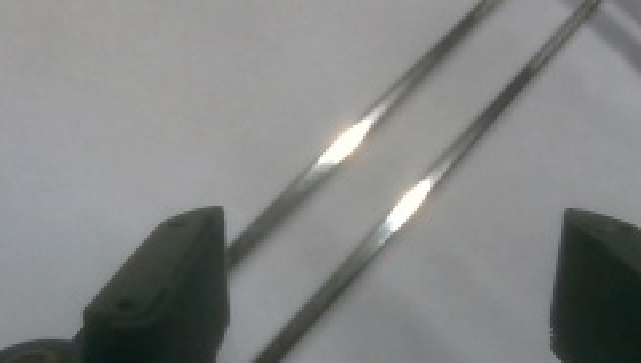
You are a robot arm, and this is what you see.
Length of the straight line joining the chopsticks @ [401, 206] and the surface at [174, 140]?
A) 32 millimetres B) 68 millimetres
B)
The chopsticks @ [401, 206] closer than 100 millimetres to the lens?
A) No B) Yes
A)
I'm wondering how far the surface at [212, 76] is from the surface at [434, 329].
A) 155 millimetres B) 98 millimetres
B)
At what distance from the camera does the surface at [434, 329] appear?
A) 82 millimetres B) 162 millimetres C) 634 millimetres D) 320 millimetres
B)
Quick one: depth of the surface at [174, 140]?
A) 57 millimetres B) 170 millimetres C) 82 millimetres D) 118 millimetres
B)
